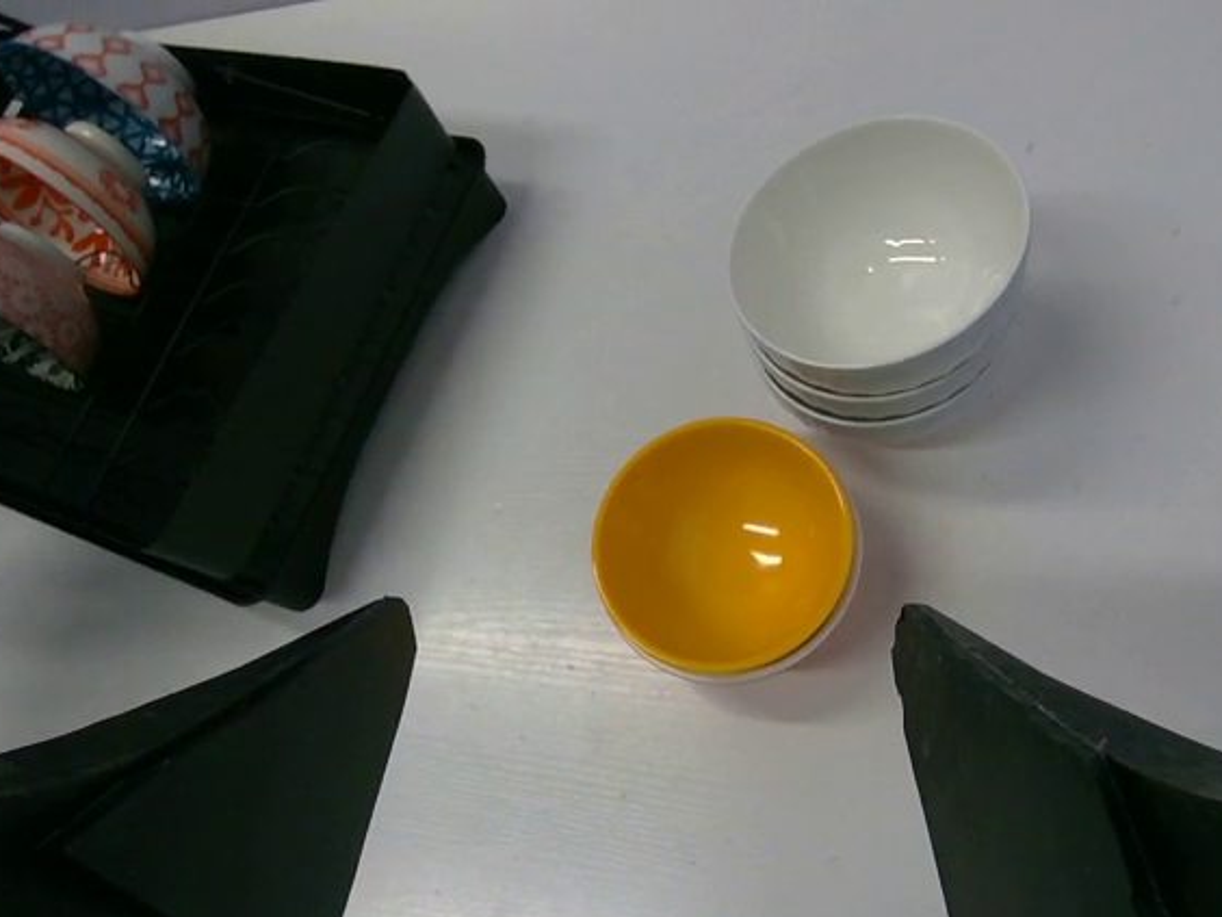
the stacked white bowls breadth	11.6 centimeters
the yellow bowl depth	39.6 centimeters
